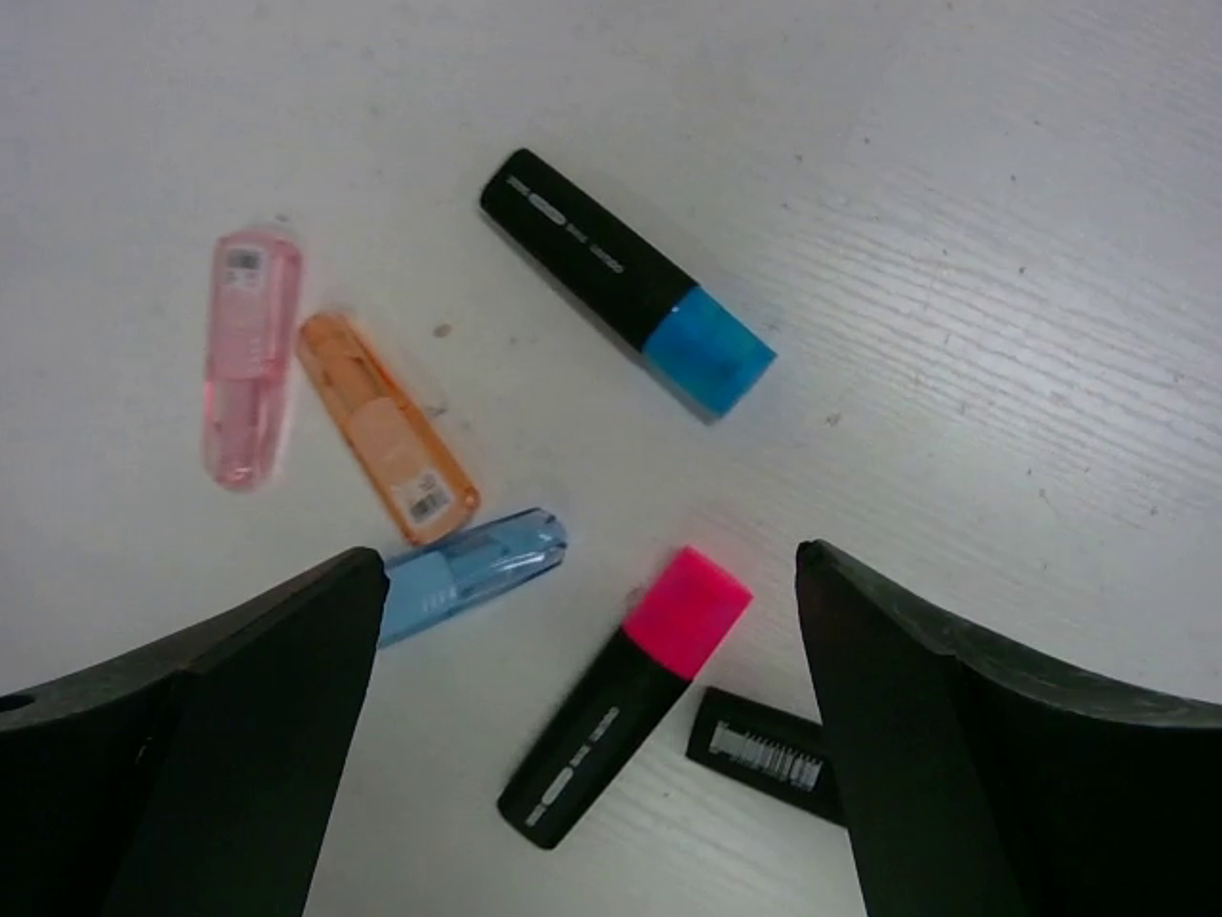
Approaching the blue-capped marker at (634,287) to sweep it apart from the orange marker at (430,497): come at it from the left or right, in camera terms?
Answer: Left.
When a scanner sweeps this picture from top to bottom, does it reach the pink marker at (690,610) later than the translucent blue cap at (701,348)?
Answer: Yes.
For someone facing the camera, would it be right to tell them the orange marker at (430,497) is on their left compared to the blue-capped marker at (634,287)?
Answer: No.
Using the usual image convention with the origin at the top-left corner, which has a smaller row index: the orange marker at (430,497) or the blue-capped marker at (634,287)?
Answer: The blue-capped marker.
